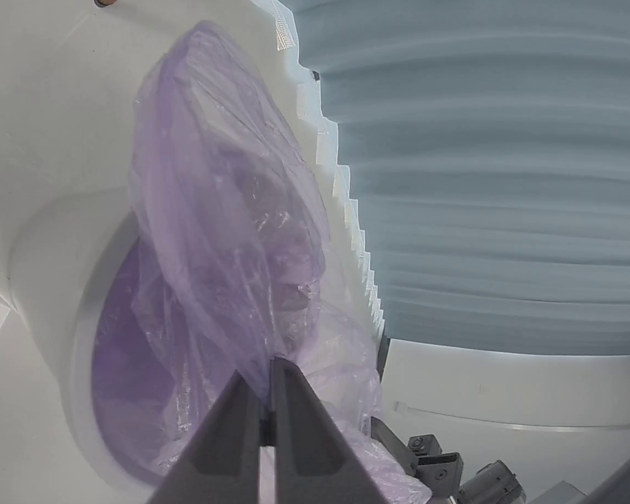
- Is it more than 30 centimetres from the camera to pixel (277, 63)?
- yes
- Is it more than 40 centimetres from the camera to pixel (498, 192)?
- yes
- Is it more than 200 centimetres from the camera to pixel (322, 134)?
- no
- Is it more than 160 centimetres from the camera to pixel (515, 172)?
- no
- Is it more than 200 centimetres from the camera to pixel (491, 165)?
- no
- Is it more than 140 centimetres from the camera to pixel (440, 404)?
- yes
